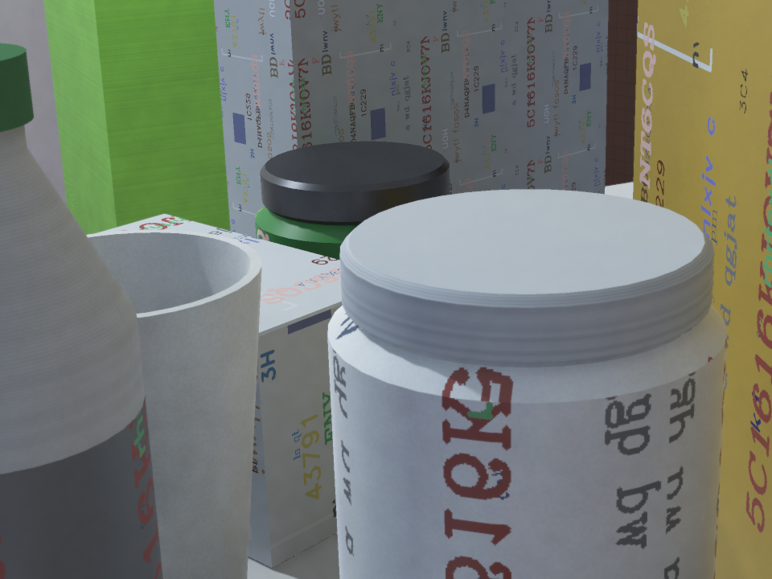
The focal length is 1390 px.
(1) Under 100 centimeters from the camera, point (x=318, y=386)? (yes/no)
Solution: yes
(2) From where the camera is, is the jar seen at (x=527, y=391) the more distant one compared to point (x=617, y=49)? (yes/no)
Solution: no
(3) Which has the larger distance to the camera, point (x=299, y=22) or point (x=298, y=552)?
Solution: point (x=299, y=22)
